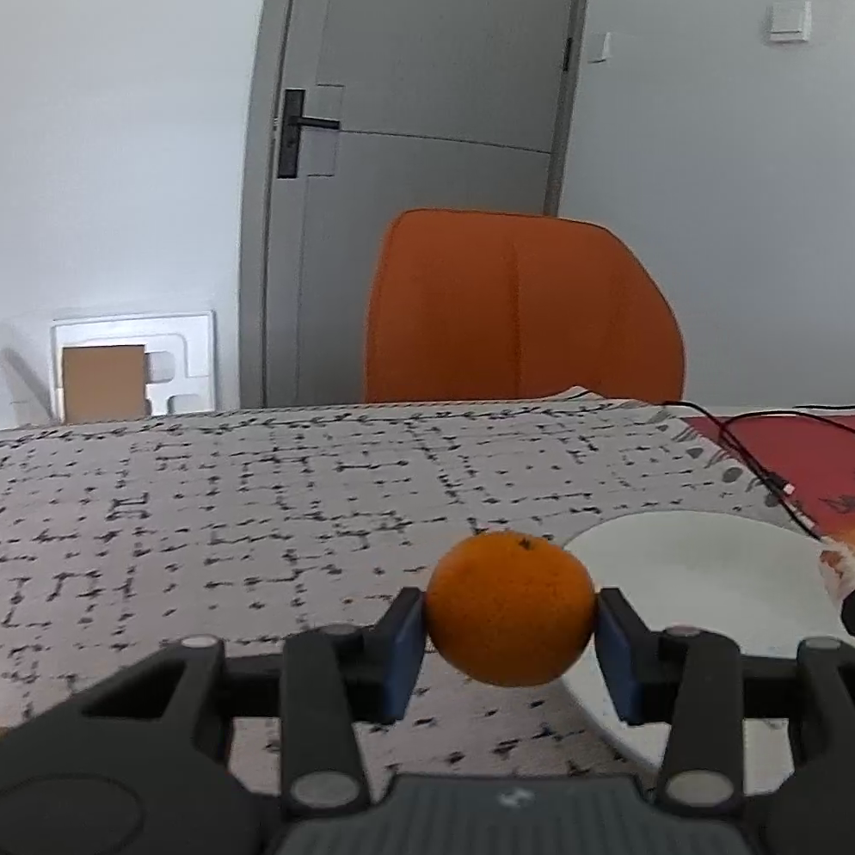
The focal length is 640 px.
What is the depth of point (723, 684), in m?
0.083
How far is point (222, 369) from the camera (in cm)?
159.0
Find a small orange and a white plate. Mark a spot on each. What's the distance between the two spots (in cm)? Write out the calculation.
Small orange: at (508, 599), depth ≈ 13.5 cm
White plate: at (747, 581), depth ≈ 33.6 cm
Difference in the image plane ≈ 13.7 cm
Depth difference = 33.6 - 13.5 = 20.1 cm
Straight-line distance = √(difference in the image plane² + depth difference²) = √(13.7² + 20.1²) = 24.3 cm
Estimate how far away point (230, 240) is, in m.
1.463
